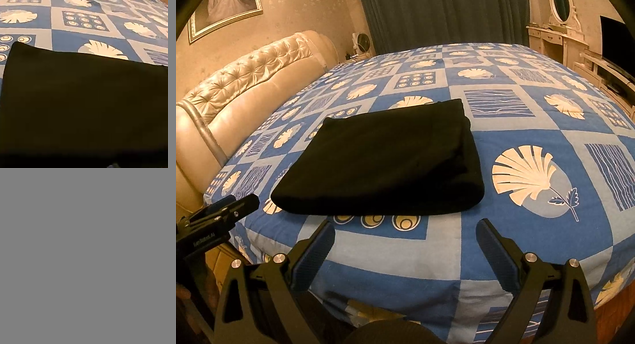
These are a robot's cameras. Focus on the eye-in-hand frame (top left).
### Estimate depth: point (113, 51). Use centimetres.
51 centimetres

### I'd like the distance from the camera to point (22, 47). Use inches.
13 inches

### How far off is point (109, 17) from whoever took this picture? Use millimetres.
758 millimetres

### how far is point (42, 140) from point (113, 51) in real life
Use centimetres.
36 centimetres

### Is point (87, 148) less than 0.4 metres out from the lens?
yes

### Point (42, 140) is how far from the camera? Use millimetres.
196 millimetres

